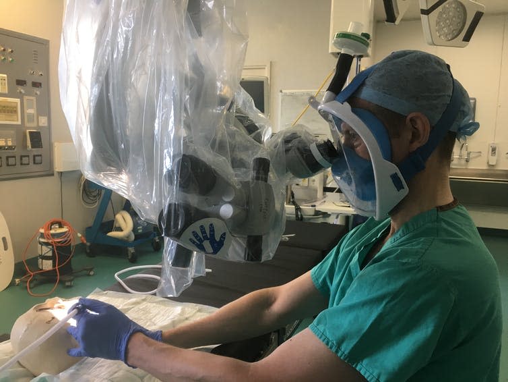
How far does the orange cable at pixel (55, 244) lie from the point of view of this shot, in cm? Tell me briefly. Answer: Estimated at 292.5 cm.
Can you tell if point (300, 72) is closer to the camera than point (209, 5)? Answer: No
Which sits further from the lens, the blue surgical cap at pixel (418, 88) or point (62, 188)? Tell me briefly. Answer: I think point (62, 188).
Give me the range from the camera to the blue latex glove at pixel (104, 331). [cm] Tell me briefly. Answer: Roughly 113.0 cm from the viewpoint.
